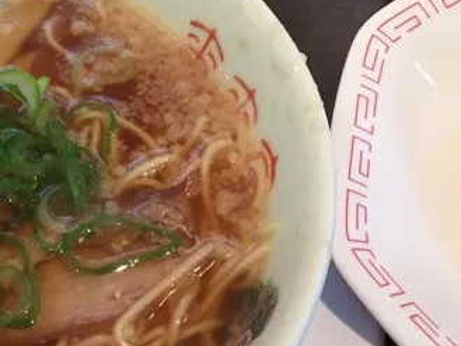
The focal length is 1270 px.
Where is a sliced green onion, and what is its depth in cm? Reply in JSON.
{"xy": [124, 259], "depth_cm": 31.7}
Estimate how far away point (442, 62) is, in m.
0.397
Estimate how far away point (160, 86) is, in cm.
34.3
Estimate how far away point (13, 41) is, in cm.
36.3
